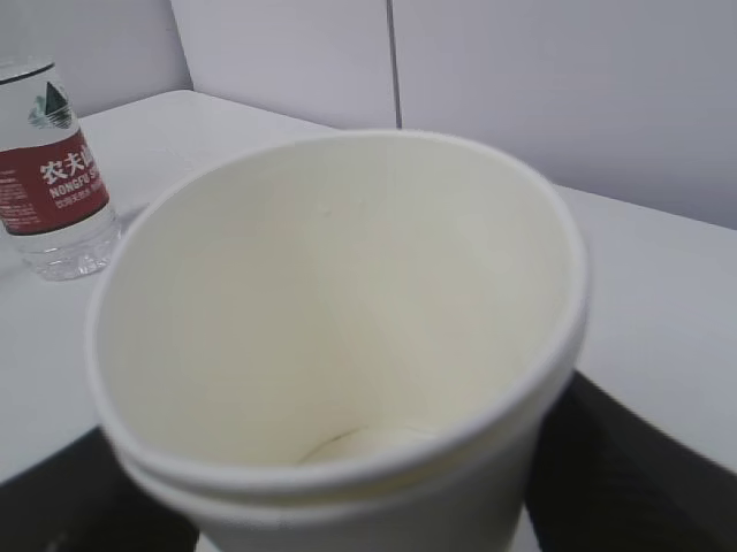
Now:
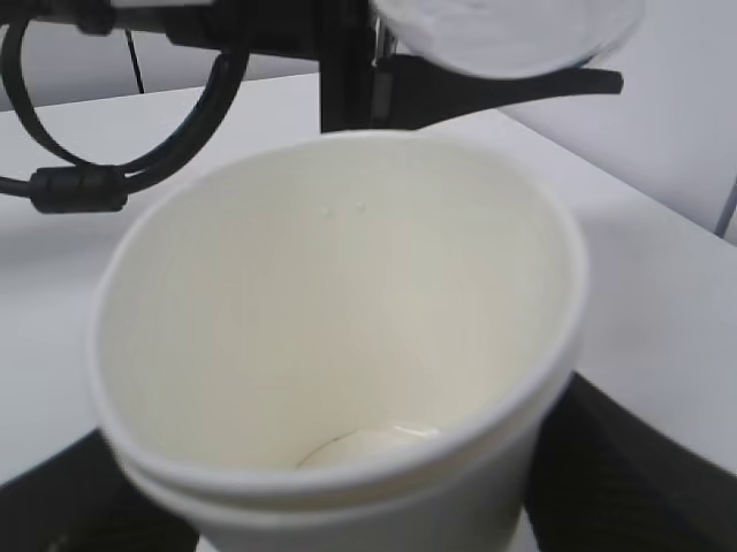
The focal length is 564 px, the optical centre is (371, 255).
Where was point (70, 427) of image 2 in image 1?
out of view
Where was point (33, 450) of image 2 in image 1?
out of view
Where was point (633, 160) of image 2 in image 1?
[342, 114]
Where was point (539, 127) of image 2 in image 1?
[283, 110]
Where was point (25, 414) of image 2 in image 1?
out of view
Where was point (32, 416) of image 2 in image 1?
out of view
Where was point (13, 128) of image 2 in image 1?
out of view
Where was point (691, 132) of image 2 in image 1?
[363, 83]
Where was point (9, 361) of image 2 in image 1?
out of view
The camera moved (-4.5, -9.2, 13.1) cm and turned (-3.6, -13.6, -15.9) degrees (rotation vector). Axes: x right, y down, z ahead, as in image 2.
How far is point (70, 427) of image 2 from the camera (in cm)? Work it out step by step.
In image 1: out of view, so can't triangulate
Estimated depth ≈ 24.0 cm
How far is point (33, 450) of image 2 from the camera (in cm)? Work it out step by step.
In image 1: out of view, so can't triangulate
Estimated depth ≈ 23.1 cm
